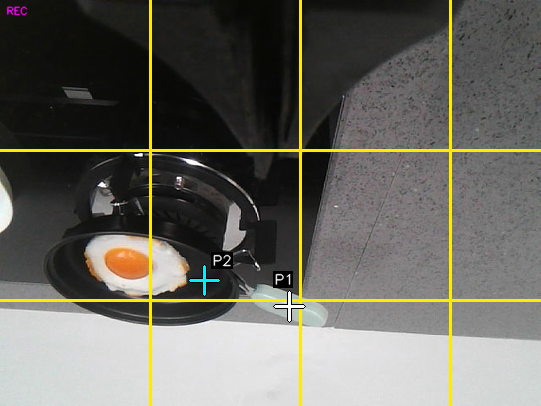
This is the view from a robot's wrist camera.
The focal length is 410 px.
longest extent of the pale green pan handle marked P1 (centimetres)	7.2
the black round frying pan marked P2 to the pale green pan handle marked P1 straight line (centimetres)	10.4
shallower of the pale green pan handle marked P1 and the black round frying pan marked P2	pale green pan handle
